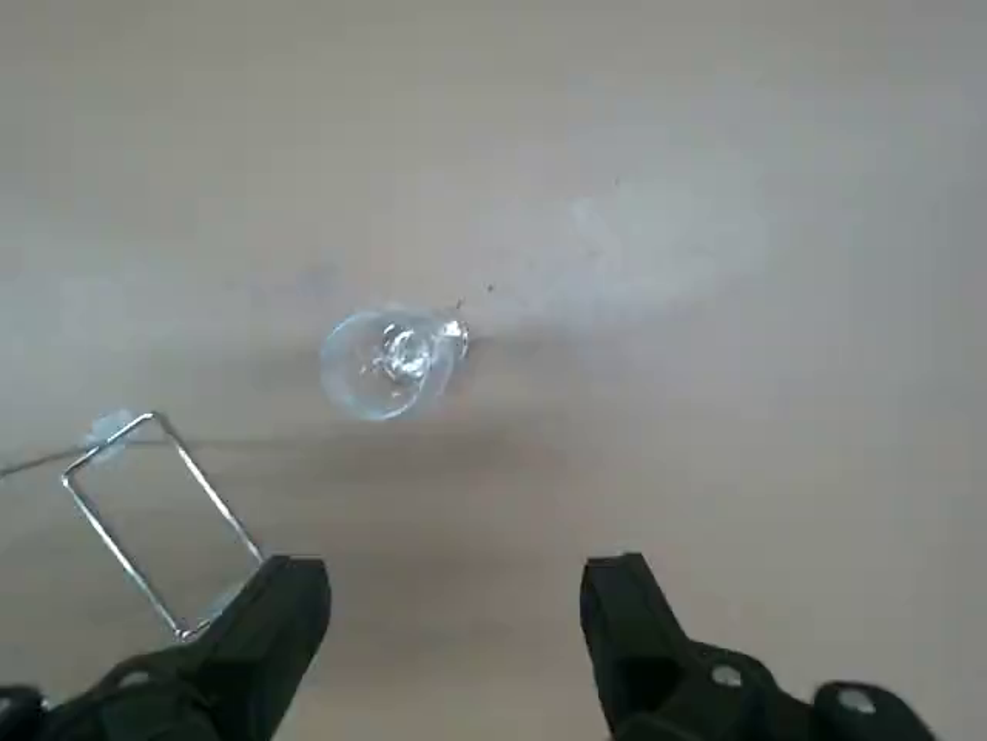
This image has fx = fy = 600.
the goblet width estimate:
5.0 inches
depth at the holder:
22.5 inches
